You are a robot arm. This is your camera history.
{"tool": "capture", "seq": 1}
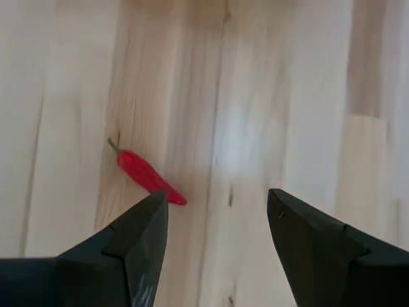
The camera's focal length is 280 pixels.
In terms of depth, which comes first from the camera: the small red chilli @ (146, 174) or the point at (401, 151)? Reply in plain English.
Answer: Closer: the small red chilli @ (146, 174)
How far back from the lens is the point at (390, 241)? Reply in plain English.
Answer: I'd estimate 21.9 cm.
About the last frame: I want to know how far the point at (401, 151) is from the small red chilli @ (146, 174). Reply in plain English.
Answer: Estimated: 20.0 cm.
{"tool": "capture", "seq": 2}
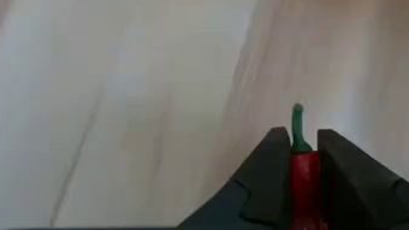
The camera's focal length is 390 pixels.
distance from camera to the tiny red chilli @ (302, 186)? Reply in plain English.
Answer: I'd estimate 9.3 cm.
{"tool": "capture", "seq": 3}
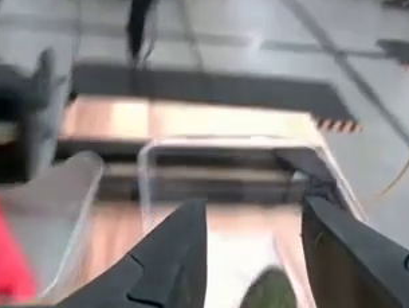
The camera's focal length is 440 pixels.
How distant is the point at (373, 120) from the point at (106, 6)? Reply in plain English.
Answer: About 185.4 cm apart.
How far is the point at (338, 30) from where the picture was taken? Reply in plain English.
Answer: It's roughly 343.5 cm from the lens.
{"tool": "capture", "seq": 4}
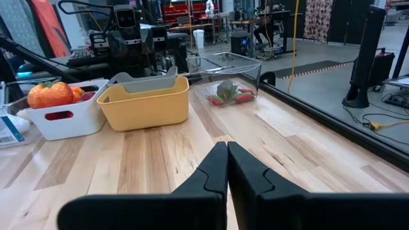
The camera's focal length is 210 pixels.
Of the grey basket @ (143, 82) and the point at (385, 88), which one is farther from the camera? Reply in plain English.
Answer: The point at (385, 88) is the farther one.
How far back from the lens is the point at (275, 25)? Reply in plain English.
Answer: 481.9 cm, roughly.
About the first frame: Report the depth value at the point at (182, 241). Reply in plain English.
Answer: Roughly 19.6 cm.
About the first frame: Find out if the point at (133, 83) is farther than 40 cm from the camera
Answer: no
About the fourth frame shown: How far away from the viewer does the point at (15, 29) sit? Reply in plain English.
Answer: 293.4 cm.
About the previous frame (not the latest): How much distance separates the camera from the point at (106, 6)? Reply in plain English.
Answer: I'd say 289.0 cm.
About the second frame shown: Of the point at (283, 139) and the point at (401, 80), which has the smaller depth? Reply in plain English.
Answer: Should be the point at (283, 139).
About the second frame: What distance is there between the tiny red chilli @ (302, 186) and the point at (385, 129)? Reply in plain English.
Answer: Around 5.9 cm, point to point.
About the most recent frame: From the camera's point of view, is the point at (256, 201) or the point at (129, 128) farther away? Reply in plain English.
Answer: It's the point at (129, 128).
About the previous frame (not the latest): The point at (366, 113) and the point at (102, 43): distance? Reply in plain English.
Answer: Best guess: 155.1 cm.
